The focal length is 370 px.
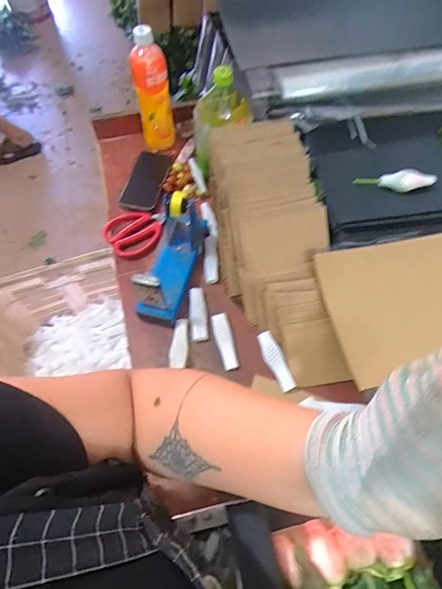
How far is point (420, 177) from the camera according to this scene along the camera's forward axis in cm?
57.7

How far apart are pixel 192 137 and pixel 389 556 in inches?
29.49

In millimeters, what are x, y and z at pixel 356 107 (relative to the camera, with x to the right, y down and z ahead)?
(231, -319, 623)

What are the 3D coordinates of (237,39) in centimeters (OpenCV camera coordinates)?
(3.0, -44.9, 64.4)

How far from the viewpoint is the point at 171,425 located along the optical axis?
250 mm

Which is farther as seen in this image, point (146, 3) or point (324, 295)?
point (146, 3)

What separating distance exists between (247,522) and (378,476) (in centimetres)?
23.3

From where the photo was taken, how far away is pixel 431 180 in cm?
57.9

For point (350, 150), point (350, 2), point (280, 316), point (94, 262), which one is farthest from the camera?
point (94, 262)

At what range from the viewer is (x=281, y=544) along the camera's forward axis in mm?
325

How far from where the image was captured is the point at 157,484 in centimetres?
48.6

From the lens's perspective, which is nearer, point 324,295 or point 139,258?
point 324,295

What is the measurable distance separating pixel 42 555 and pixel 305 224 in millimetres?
512

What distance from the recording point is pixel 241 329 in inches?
23.30

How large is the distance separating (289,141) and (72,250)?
4.226 ft

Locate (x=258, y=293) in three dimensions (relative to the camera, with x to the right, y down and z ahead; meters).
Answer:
(0.059, -0.002, 0.571)

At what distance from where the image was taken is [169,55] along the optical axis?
2.06 metres

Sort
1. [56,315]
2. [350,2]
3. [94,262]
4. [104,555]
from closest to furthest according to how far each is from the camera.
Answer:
1. [104,555]
2. [350,2]
3. [94,262]
4. [56,315]

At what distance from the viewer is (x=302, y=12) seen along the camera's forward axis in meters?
0.69

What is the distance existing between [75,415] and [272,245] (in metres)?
0.42

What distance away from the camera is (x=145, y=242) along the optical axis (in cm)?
66.5

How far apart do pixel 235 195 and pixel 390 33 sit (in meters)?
0.52

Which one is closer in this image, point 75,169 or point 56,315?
point 56,315
